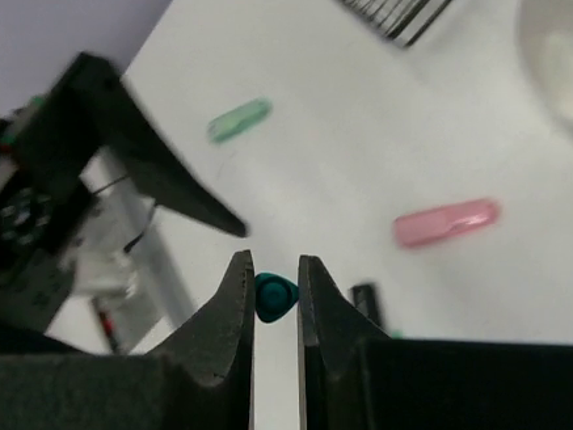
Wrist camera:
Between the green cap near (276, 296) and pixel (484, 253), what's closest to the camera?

the green cap near (276, 296)

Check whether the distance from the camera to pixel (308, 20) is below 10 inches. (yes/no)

no

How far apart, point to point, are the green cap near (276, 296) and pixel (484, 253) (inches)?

around 12.4 inches

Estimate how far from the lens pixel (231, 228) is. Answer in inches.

around 11.6 inches

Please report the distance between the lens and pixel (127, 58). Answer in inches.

around 30.3 inches

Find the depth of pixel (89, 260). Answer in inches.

around 24.2 inches

